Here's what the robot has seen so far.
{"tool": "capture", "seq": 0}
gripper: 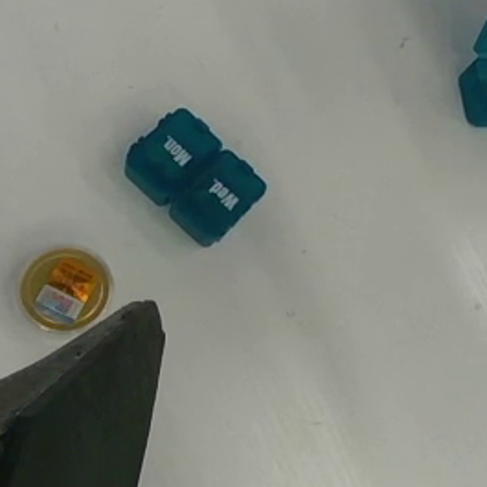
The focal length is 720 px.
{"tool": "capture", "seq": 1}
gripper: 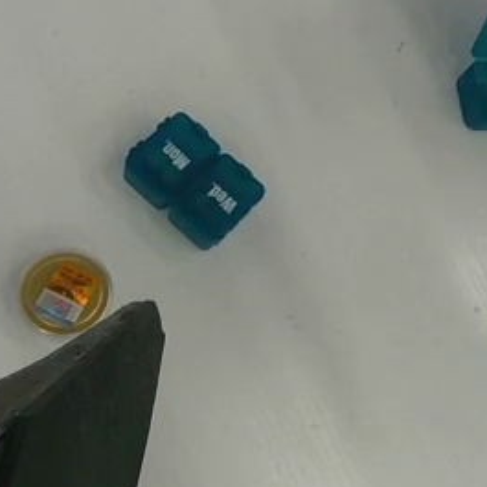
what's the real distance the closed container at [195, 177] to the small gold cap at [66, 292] Roughly 7.6cm in a straight line.
